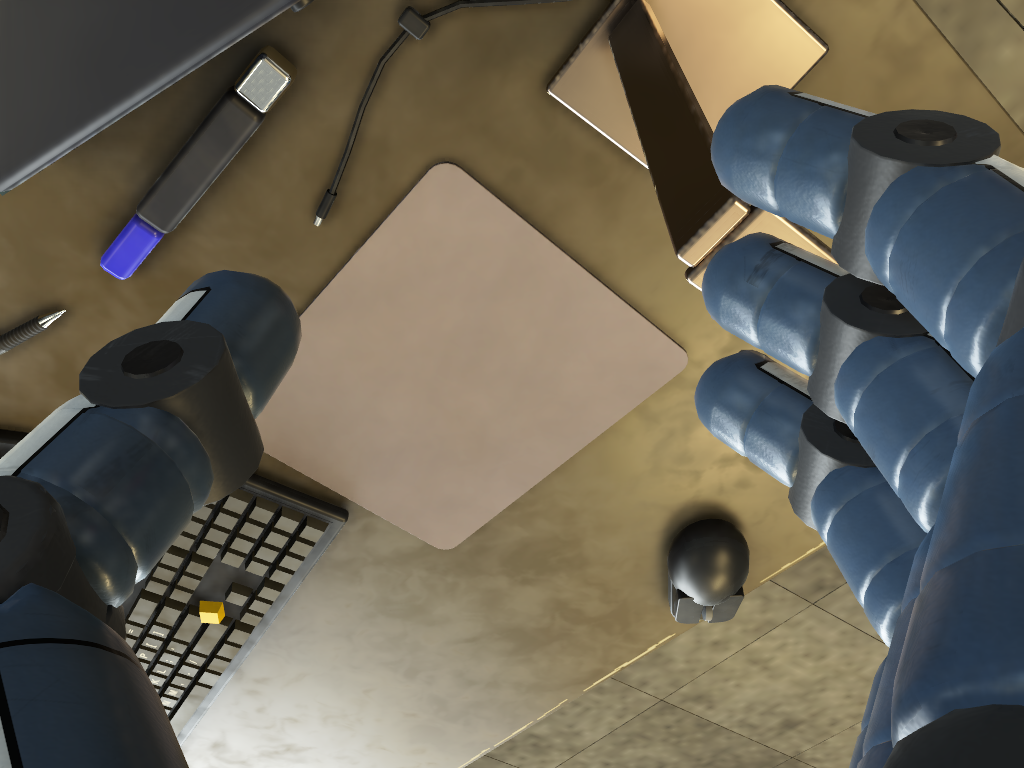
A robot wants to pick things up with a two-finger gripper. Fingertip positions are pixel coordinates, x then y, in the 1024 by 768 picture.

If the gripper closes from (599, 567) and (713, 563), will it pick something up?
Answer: No

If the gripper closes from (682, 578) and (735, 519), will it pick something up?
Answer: No

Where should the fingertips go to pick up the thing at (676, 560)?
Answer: [[652, 579], [757, 571]]

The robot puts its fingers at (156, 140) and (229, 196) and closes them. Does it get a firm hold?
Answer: Yes

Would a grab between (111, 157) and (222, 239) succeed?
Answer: Yes

